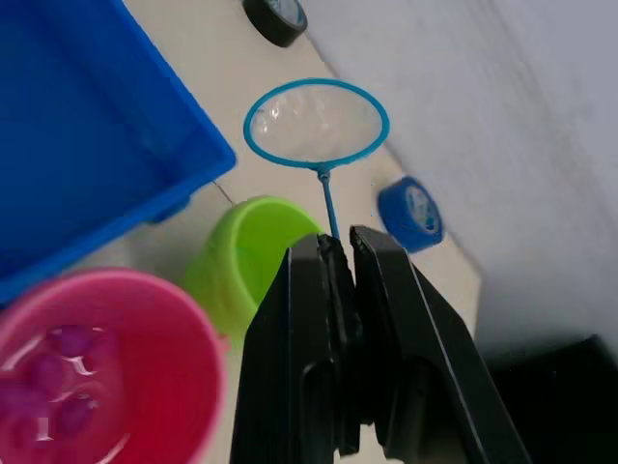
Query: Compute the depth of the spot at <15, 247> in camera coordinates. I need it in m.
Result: 0.223 meters
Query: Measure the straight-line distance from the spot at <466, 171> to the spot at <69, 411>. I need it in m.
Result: 0.647 meters
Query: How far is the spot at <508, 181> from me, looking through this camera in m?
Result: 0.647 meters
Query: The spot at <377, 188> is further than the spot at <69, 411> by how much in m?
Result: 0.382 meters
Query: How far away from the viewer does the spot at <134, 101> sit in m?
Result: 0.287 meters
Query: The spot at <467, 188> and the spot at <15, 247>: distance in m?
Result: 0.654 meters
